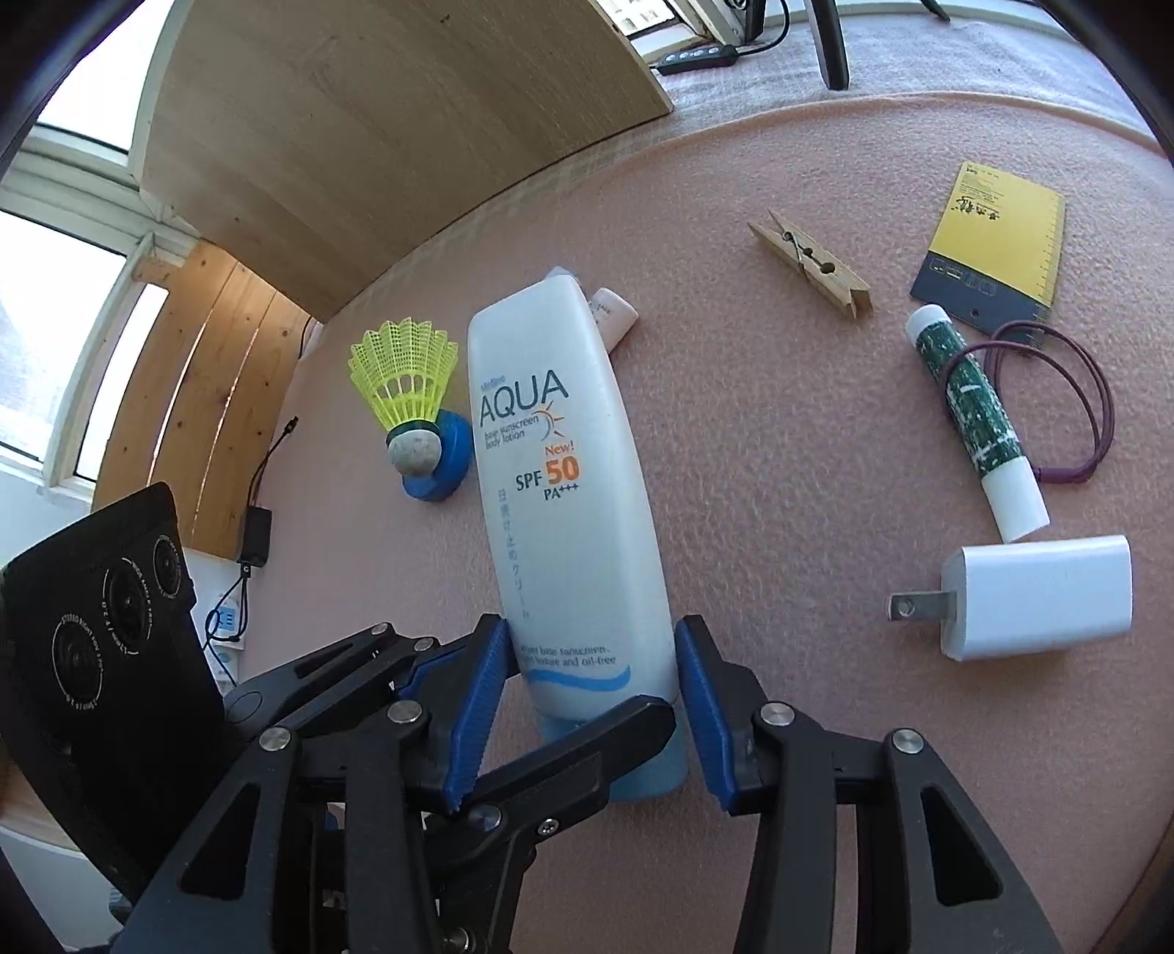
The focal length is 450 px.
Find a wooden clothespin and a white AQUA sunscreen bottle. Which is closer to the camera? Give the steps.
Wooden clothespin: at (792, 243), depth ≈ 12.9 cm
White AQUA sunscreen bottle: at (569, 518), depth ≈ 10.7 cm
Depths: 10.7 < 12.9
Closer to the camera: white AQUA sunscreen bottle
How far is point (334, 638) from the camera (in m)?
0.282
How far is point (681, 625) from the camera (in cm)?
11.1
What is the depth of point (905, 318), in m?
0.111
